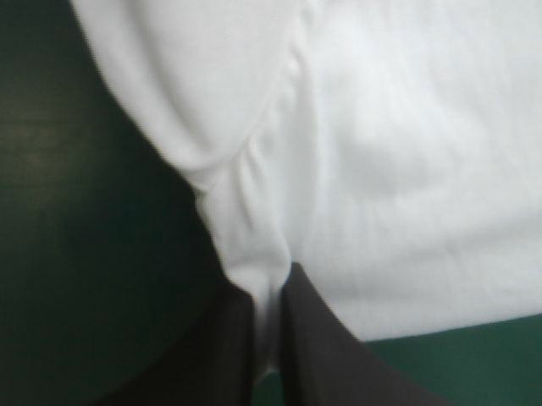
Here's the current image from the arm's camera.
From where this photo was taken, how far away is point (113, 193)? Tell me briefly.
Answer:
Around 4.1 inches.
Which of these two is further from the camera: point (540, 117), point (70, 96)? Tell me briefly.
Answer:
Point (540, 117) is the farther one.
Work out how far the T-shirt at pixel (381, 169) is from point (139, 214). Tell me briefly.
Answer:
Around 2.5 inches, point to point.
